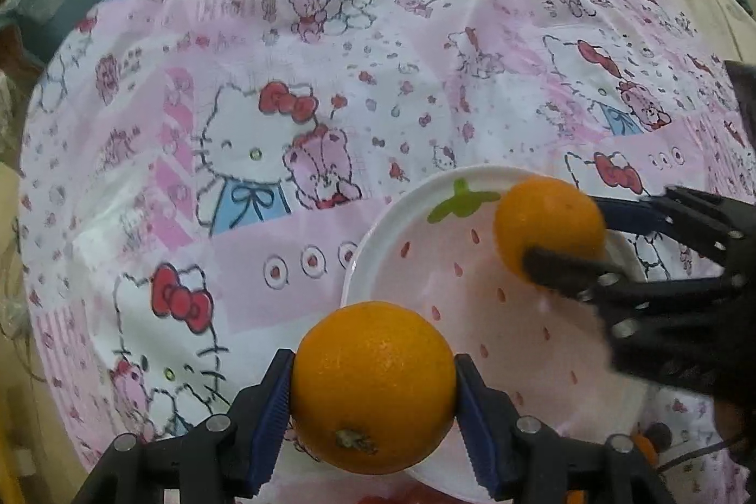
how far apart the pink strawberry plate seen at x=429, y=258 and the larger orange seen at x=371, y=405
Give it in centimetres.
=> 12.4
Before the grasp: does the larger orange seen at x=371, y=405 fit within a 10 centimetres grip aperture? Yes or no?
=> Yes.
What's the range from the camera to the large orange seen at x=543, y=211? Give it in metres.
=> 0.143
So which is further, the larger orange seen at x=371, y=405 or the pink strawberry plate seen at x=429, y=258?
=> pink strawberry plate
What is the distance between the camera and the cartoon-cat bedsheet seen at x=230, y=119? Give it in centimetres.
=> 21.5
